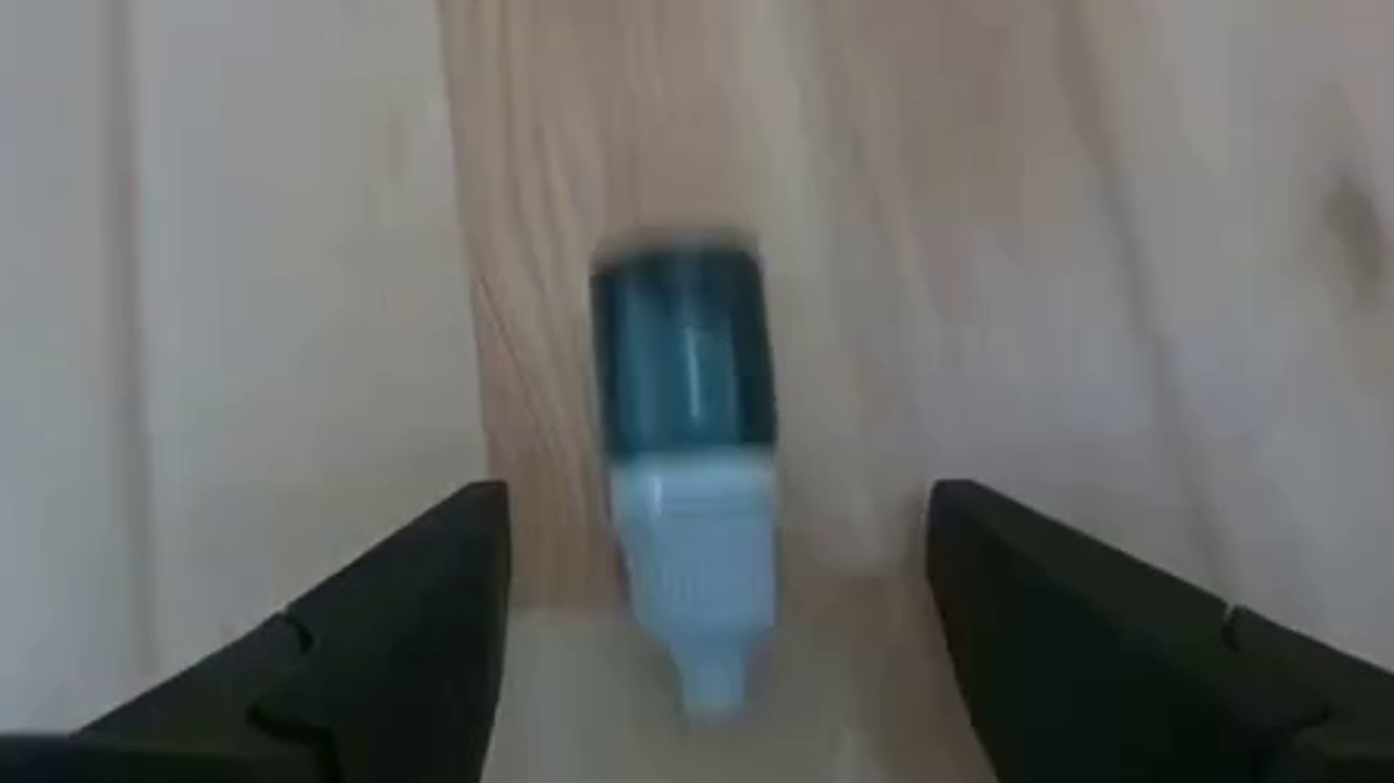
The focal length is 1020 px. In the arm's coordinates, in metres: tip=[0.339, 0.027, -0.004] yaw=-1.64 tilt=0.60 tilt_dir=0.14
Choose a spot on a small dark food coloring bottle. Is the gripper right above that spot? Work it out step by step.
Small dark food coloring bottle: at (684, 371)
Where the gripper would land: (722, 518)
Offset right in the image ≈ -0.003 m
Offset up in the image ≈ 0.014 m
Image right, in the arm's axes = (cos(yaw), sin(yaw)) = (cos(-1.64), sin(-1.64)) = (-0.069, -0.998)
Image up, in the arm's axes = (-sin(yaw), cos(yaw)) = (0.998, -0.069)
Move = offset right * image right + offset up * image up = -0.003 * (-0.069, -0.998) + 0.014 * (0.998, -0.069) = (0.014, 0.002) m
Target = tip + move = (0.339, 0.027) + (0.014, 0.002) = (0.353, 0.029) m
Distance to move = sqrt(0.014^2 + 0.002^2) = 0.014 m
Lined up (within 0.02 m)? 0.014 < 0.02, so yes
